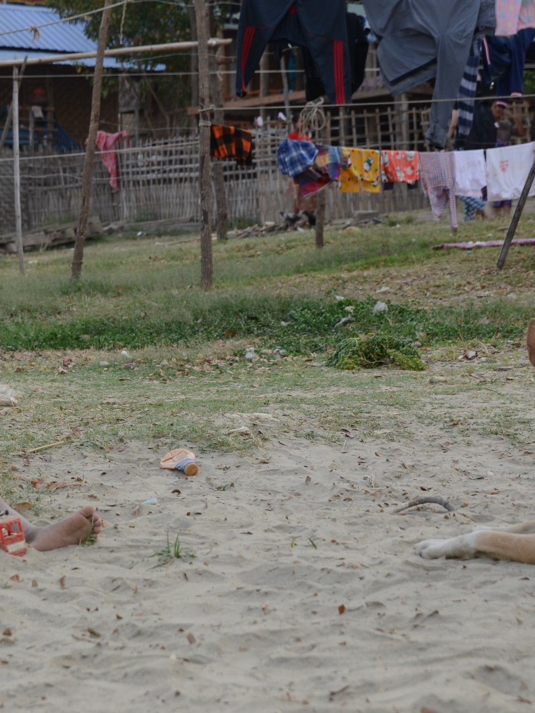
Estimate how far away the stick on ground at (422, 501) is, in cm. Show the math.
Edges: (390, 510), (454, 508)
Physical span ~ 24.4 cm
Apparent span = sqrt((454 - 390)**2 + (510 - 508)**2) = 64 px
Focal length ~ 950 px
Depth = focal length * physical span / apparent span = 950 * 24.4 / 64 = 362.2 cm
